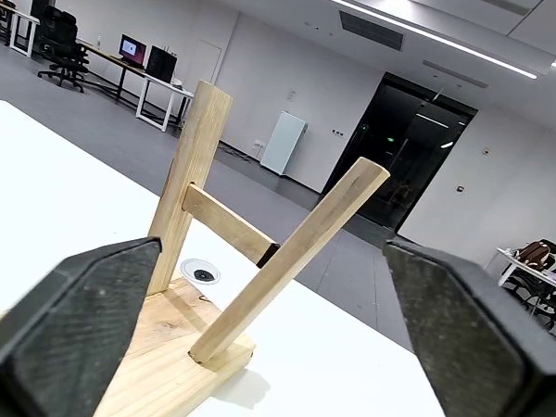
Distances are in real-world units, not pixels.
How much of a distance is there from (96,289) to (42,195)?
440mm

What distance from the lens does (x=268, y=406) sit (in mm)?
245

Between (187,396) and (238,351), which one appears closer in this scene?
(187,396)

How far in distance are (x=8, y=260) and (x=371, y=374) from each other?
42.4 centimetres

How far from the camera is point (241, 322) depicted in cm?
22.5

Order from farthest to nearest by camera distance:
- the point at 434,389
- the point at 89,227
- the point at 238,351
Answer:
the point at 89,227, the point at 238,351, the point at 434,389

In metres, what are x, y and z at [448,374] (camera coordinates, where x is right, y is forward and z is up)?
(0.040, 0.063, -0.039)

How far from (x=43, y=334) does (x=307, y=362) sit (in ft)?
1.064

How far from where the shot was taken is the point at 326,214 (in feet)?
0.648

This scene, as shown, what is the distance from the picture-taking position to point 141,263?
0.270ft

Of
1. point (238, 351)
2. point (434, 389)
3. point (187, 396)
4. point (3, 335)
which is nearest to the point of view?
point (3, 335)

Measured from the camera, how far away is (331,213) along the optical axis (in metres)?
0.197

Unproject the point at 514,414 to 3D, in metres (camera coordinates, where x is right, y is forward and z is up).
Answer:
(0.041, 0.046, -0.036)

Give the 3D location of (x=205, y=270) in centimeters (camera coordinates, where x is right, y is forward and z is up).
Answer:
(-10.6, 40.0, -9.0)

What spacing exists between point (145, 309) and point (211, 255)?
18.2cm

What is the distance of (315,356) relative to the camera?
337 mm

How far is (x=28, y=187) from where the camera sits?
0.395 metres

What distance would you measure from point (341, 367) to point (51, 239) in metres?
0.377

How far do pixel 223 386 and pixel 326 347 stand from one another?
6.52 inches

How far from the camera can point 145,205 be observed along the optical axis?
50.4 cm

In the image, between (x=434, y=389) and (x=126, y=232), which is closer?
(x=434, y=389)

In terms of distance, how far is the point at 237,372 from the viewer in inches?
10.39

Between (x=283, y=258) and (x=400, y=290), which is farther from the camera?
(x=283, y=258)
